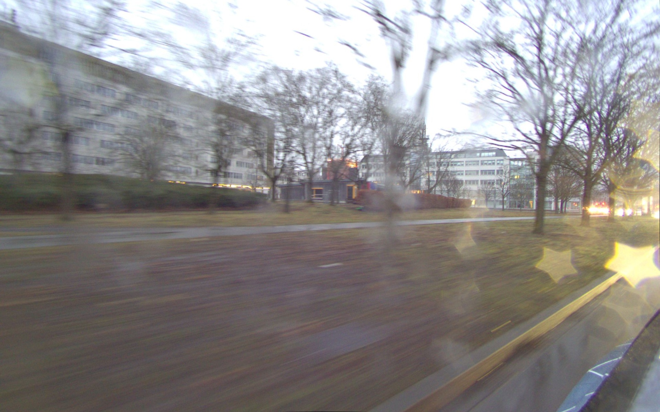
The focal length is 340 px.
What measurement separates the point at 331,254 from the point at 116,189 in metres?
19.6

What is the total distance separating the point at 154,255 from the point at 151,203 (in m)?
18.2

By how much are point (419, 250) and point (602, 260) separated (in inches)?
164

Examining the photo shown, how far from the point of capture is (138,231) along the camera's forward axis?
1043 cm

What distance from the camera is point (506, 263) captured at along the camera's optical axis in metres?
7.30

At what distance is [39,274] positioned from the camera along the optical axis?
5.30 meters

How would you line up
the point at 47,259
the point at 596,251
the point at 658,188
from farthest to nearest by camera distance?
the point at 658,188, the point at 596,251, the point at 47,259

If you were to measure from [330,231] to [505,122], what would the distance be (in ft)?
36.2

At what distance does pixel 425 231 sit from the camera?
13.4m

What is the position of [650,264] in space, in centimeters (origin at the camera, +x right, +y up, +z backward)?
(823, -153, -864)

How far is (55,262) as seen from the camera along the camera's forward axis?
5.96 metres

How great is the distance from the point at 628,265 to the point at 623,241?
6.06 metres

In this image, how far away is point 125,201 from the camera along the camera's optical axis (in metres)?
21.3

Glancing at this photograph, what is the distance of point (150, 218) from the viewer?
15486 millimetres

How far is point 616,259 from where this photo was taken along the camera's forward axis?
27.3 ft

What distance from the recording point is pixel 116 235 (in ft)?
31.7

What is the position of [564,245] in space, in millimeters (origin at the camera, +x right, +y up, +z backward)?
(7404, -1300, -10564)

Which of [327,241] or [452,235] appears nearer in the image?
[327,241]

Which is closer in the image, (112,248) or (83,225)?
(112,248)

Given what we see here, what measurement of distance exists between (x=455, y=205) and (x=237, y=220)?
55.8 meters

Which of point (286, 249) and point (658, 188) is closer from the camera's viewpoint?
point (286, 249)

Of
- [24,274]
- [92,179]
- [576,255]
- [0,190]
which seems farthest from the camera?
[92,179]

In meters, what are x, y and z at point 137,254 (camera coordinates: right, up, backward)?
(-3.82, -1.03, -6.94)
